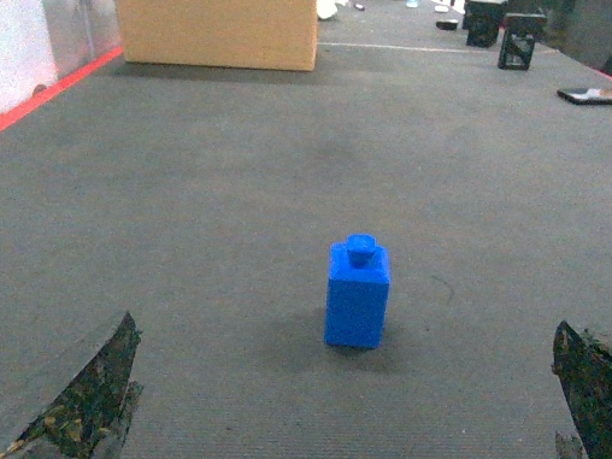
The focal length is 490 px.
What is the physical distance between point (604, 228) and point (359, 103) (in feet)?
1.739

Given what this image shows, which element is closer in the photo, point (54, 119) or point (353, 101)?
point (54, 119)

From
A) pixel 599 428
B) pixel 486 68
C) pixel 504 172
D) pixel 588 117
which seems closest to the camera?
pixel 599 428

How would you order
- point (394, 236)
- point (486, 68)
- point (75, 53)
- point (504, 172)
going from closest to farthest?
point (394, 236)
point (504, 172)
point (75, 53)
point (486, 68)

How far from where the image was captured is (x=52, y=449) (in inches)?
2.75

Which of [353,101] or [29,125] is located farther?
[353,101]

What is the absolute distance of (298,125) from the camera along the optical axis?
2.770 ft

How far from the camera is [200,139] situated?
0.772 metres

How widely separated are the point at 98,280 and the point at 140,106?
1.744 ft

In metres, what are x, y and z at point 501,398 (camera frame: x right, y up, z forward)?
(0.144, -0.125, 0.358)

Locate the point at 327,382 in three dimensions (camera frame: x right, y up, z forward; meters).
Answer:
(0.016, -0.115, 0.365)

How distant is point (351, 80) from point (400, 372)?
34.38 inches

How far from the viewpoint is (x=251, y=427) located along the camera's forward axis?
13.09 inches

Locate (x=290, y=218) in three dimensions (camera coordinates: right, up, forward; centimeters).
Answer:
(-1.7, 1.2, 56.6)

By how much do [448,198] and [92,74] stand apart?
0.859 metres

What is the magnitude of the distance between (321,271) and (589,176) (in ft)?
1.556

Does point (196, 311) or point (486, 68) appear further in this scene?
point (486, 68)

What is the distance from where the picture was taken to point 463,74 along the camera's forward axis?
1216 millimetres

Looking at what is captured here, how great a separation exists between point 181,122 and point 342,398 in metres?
0.619

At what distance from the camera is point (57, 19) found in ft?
3.367

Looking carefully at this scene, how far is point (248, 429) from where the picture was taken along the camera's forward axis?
33.2 centimetres

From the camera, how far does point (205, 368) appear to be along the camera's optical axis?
1.225 ft

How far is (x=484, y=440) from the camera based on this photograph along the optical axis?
1.087 feet
